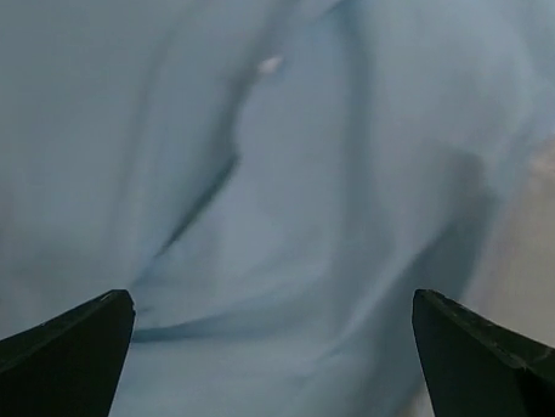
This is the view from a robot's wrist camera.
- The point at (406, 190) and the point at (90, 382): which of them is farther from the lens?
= point at (406, 190)
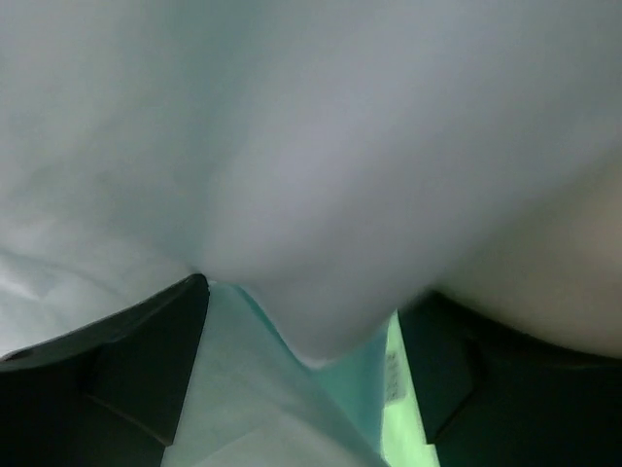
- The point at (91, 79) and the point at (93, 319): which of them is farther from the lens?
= point at (93, 319)
